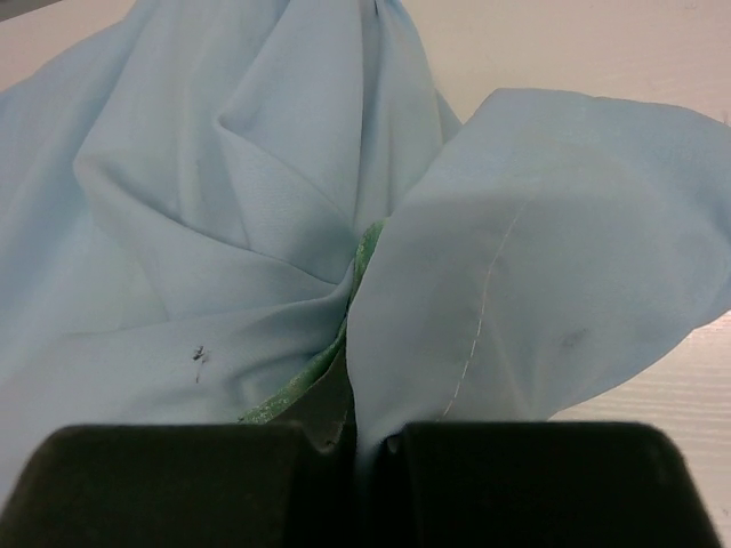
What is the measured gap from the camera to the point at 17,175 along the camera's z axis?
0.298m

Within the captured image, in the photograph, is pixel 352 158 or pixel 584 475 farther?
pixel 352 158

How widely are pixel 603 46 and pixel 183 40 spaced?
245 mm

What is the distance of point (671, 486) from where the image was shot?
0.031 metres

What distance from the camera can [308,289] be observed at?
7.41 inches

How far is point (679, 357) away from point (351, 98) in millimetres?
225

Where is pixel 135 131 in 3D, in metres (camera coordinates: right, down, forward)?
(-0.128, -0.079, 0.243)

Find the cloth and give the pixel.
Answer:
(229, 206)

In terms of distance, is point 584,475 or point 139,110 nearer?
point 584,475

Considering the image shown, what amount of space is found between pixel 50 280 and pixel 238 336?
0.696 feet

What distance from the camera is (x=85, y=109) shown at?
0.921 ft

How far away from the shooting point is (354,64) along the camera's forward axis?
209 millimetres

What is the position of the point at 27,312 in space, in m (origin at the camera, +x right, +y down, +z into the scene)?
(-0.235, 0.024, 0.304)

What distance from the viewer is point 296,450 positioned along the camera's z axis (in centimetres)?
3.6

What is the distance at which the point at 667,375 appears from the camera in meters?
0.249

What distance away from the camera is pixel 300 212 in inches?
7.43

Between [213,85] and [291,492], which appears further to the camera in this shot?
[213,85]

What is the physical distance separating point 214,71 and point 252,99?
0.039m
